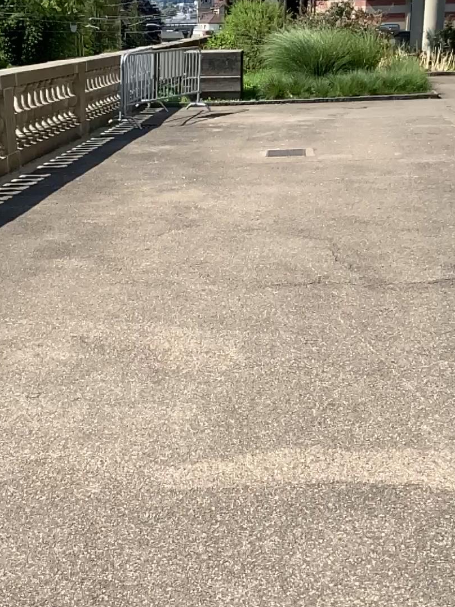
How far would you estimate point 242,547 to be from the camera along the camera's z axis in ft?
8.95

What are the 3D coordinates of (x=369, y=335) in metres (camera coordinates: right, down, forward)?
(0.68, 0.16, 4.40)

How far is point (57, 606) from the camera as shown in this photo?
2473 millimetres

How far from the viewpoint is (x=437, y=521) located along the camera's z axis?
2836 millimetres

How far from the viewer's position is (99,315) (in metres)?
4.92

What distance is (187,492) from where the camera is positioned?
10.1 ft

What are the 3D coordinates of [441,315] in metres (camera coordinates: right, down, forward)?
(1.08, 0.06, 4.61)

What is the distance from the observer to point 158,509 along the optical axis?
297cm

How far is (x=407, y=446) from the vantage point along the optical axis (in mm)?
3361

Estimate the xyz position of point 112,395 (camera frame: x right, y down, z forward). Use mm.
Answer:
(-500, 398, 3887)

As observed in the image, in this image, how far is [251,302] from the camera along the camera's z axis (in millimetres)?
4932

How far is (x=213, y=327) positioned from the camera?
4.61 m
